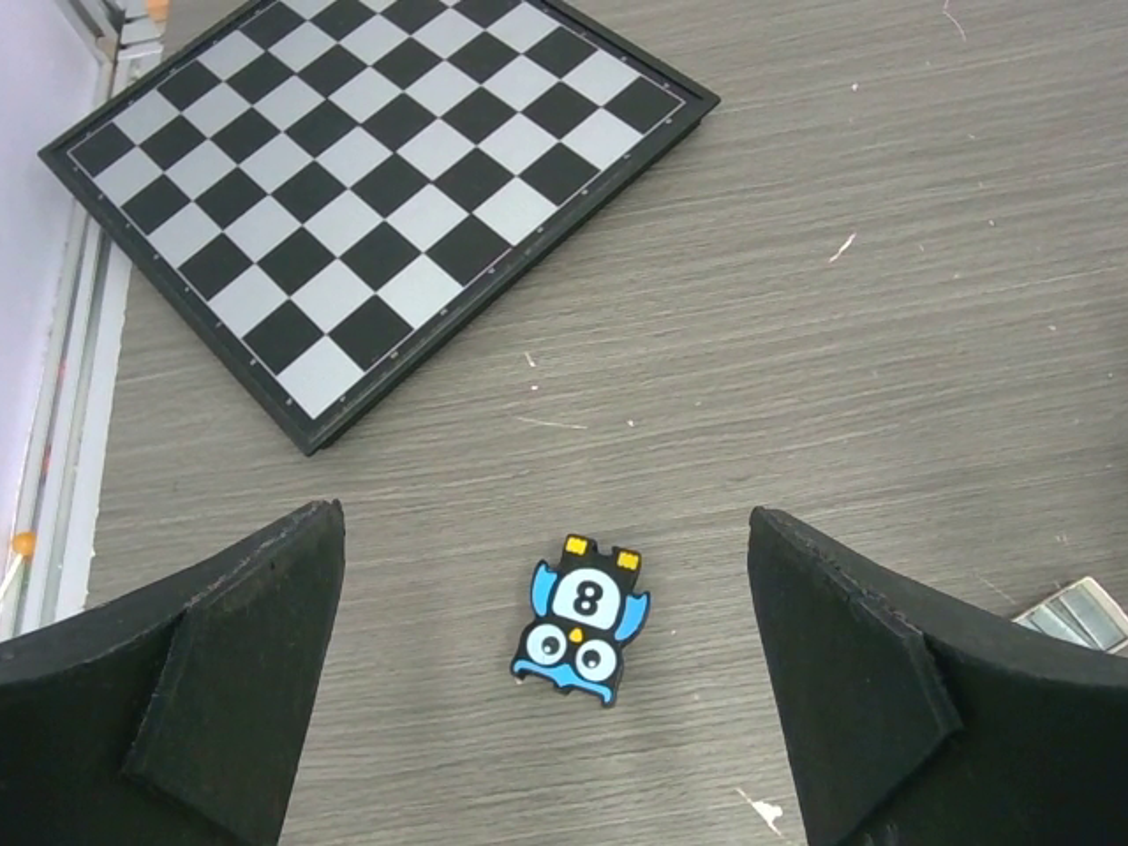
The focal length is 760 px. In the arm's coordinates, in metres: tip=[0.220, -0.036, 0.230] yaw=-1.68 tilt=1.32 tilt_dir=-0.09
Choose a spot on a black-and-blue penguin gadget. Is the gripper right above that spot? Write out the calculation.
Black-and-blue penguin gadget: pixel (591, 608)
Going straight down, the gripper lands at: (597, 667)
Offset right in the image ≈ -0.002 m
Offset up in the image ≈ 0.026 m
Image right, in the arm's axes = (cos(yaw), sin(yaw)) = (cos(-1.68), sin(-1.68)) = (-0.109, -0.994)
Image up, in the arm's axes = (-sin(yaw), cos(yaw)) = (0.994, -0.109)
Move = offset right · image right + offset up · image up = -0.002 · (-0.109, -0.994) + 0.026 · (0.994, -0.109) = (0.026, -0.001) m
Goal = tip + move = (0.220, -0.036) + (0.026, -0.001) = (0.246, -0.037) m
Distance to move = √(0.026² + (-0.001)²) = 0.026 m
Lined up (within 0.02 m)? 0.026 ≥ 0.02, so no
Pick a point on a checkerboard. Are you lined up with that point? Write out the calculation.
Checkerboard: pixel (335, 175)
Going straight down, the gripper lands at: (597, 667)
Offset right in the image ≈ -0.149 m
Offset up in the image ≈ 0.286 m
Image right, in the arm's axes = (cos(yaw), sin(yaw)) = (cos(-1.68), sin(-1.68)) = (-0.109, -0.994)
Image up, in the arm's axes = (-sin(yaw), cos(yaw)) = (0.994, -0.109)
Move = offset right · image right + offset up · image up = -0.149 · (-0.109, -0.994) + 0.286 · (0.994, -0.109) = (0.301, 0.117) m
Goal = tip + move = (0.220, -0.036) + (0.301, 0.117) = (0.521, 0.081) m
Distance to move = √(0.301² + 0.117²) = 0.323 m
Lined up (within 0.02 m)? 0.323 ≥ 0.02, so no
